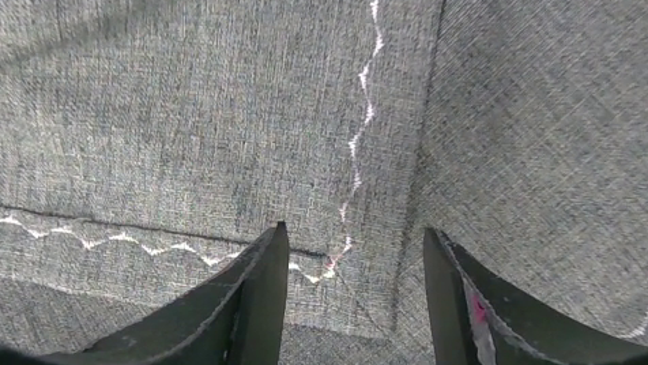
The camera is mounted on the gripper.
[request] What's the spacing between the jaw tips and the cloth seen at (520, 48) (centimeters)? No need to be exact.
[reply] 8 centimeters
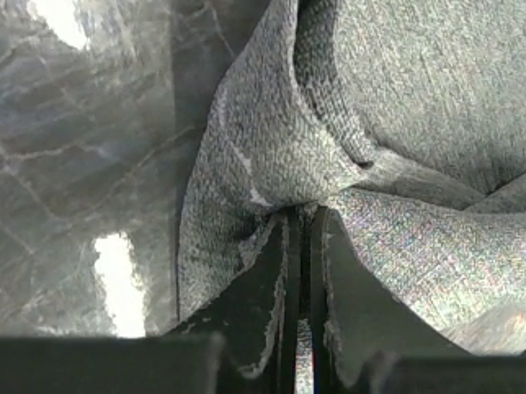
[request] What's the spacing between the jaw tips and the cloth seen at (481, 54) (centimeters)? No need to be exact.
[reply] 8 centimeters
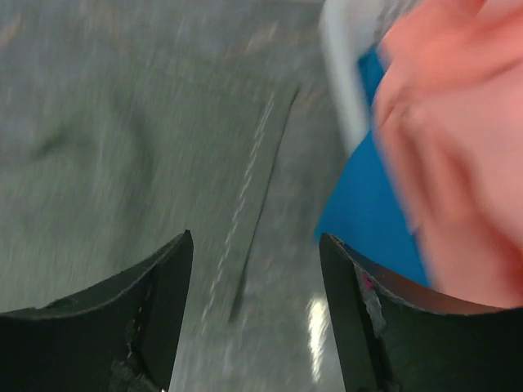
[request] What's the spacing between the jaw tips and the salmon-pink cloth seen at (449, 101) (centimeters)? No need to be exact.
[reply] 17 centimeters
